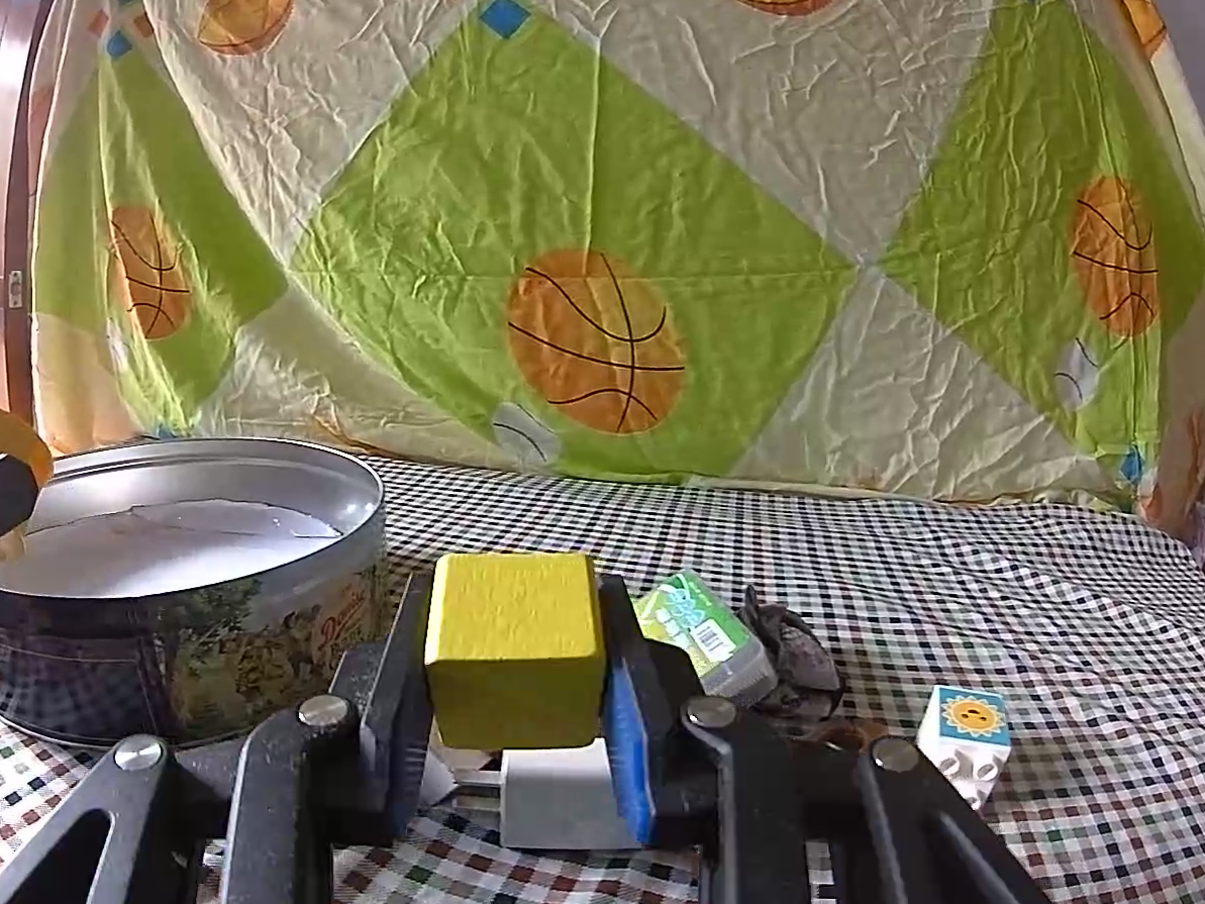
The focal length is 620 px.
the matte yellow foam-like cube near (512, 636) real width (cm): 2.7
camera depth of the white sun block near (961, 732) (cm): 15.5
depth to the matte yellow foam-like cube near (512, 636) (cm): 9.2
distance from the matte yellow foam-like cube near (512, 636) to the white sun block near (961, 732) (cm): 18.4
